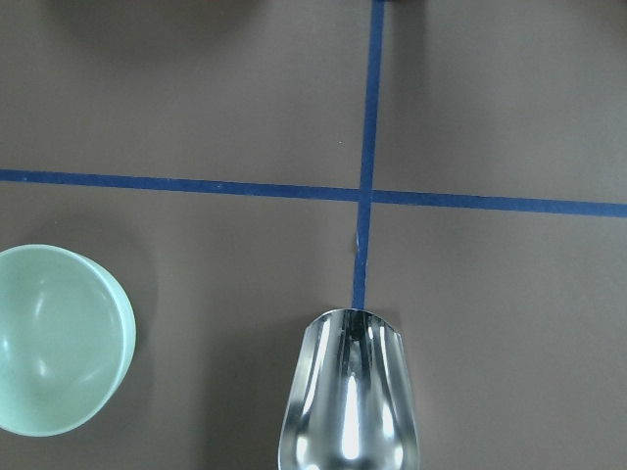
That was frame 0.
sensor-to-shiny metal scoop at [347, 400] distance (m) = 0.329
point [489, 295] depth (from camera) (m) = 0.345
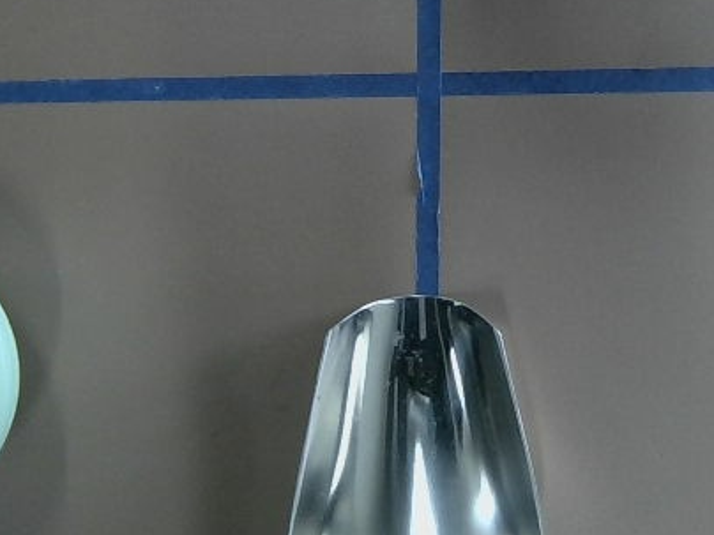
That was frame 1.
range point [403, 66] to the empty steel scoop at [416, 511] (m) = 0.182
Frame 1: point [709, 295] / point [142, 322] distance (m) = 0.242
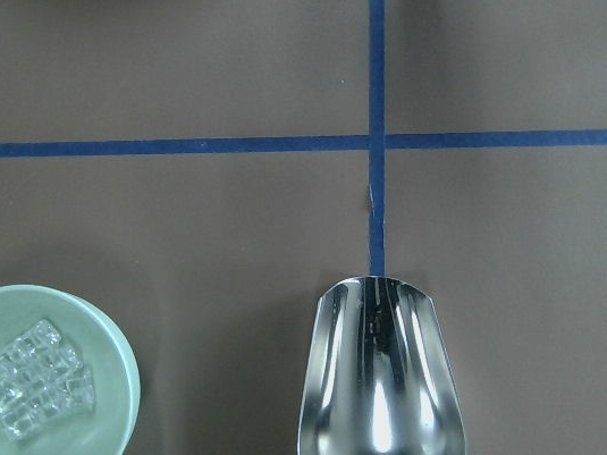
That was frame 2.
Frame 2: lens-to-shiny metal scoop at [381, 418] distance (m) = 0.313
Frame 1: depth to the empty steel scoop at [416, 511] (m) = 0.319
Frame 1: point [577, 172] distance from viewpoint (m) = 0.331
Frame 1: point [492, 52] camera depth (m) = 0.336
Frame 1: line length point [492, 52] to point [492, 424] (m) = 0.154
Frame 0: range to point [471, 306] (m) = 0.346
